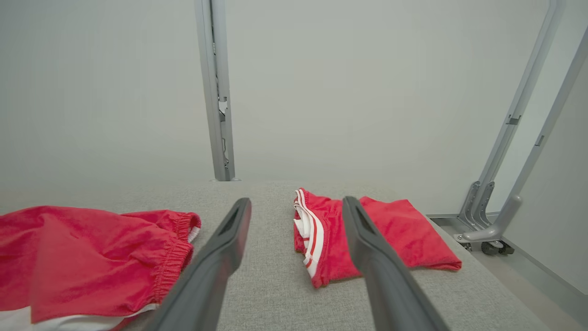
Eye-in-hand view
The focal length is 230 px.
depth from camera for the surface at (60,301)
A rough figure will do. 17 centimetres.
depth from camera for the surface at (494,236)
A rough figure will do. 83 centimetres.
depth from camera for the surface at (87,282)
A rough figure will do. 18 centimetres.
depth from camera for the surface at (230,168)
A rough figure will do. 79 centimetres.
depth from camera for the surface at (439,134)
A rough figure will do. 81 centimetres.
